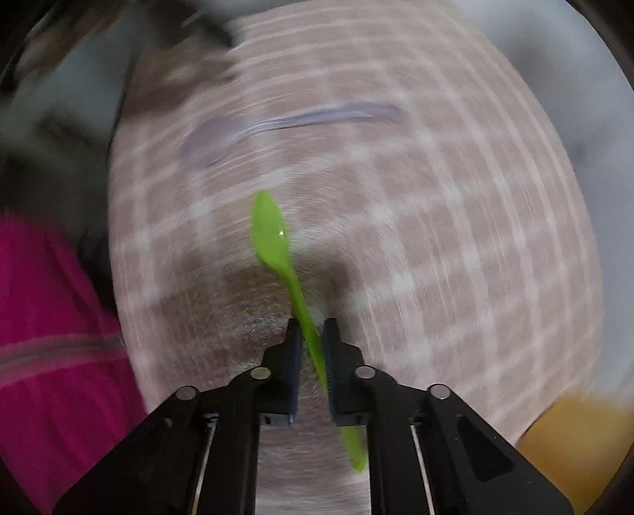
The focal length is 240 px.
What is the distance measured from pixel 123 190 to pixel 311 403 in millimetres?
207

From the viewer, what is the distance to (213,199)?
5.53 inches

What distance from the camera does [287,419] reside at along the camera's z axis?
66mm

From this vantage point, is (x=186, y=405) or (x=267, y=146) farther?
(x=267, y=146)

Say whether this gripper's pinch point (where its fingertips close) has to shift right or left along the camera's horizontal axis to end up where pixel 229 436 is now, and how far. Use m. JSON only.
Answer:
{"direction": "left", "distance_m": 0.023}

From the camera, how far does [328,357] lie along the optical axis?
92mm

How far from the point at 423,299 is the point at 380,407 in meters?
0.085

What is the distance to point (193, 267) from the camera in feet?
0.448

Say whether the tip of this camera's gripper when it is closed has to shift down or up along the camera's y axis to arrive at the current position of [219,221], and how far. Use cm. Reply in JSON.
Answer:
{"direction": "up", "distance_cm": 6.2}

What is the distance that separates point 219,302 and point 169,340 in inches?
1.88

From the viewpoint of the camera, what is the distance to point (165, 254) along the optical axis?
0.455ft

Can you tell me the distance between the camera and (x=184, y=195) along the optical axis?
0.142 metres

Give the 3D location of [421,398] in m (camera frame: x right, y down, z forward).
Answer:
(0.035, 0.043, 0.064)

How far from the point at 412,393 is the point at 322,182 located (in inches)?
4.67

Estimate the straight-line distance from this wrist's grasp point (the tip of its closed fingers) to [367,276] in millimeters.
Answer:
41

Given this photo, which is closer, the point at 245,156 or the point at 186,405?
the point at 186,405

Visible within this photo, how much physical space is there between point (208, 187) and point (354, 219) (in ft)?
0.309

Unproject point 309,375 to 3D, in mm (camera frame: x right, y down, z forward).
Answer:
(-2, 62, 126)

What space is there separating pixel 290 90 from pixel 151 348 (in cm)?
21.0

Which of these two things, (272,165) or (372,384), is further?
(272,165)

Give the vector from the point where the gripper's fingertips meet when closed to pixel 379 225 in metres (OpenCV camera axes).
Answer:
(0.037, -0.058, 0.006)

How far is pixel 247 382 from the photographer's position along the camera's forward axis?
73 mm

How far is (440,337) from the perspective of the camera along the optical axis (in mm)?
127

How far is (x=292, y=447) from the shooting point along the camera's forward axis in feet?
0.407

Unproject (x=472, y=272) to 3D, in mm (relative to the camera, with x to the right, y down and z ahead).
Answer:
(100, 6, 130)
